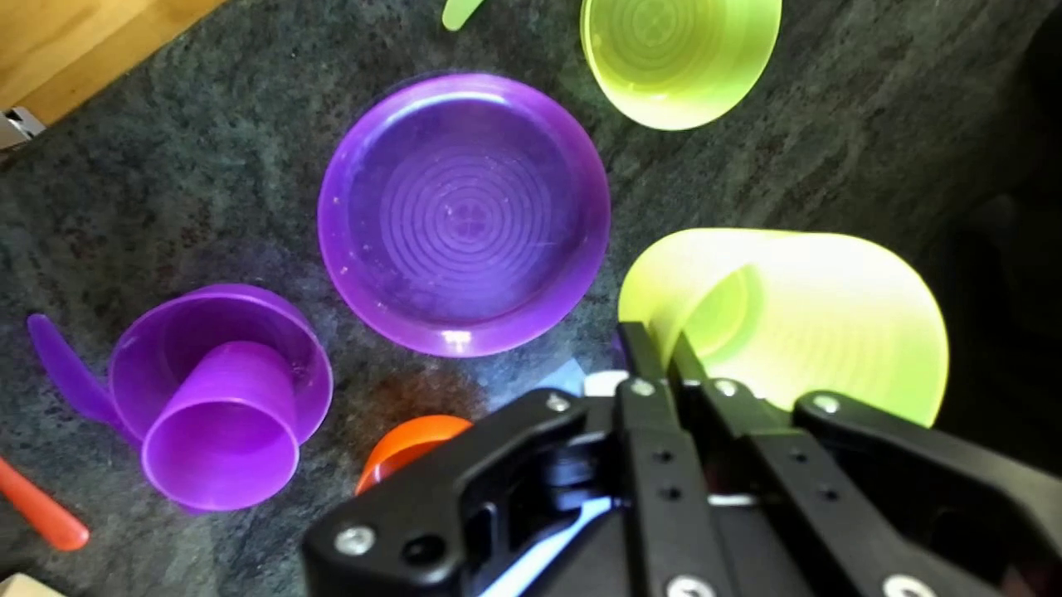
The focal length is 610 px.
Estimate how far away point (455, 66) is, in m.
0.364
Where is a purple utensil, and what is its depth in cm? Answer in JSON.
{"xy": [70, 374], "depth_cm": 37.8}
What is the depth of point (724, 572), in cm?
7.1
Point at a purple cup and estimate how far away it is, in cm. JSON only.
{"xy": [225, 451], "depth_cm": 38.0}
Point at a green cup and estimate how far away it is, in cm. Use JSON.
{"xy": [838, 323], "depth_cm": 19.0}
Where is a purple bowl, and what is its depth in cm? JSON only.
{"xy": [153, 348], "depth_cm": 37.3}
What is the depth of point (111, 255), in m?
0.358
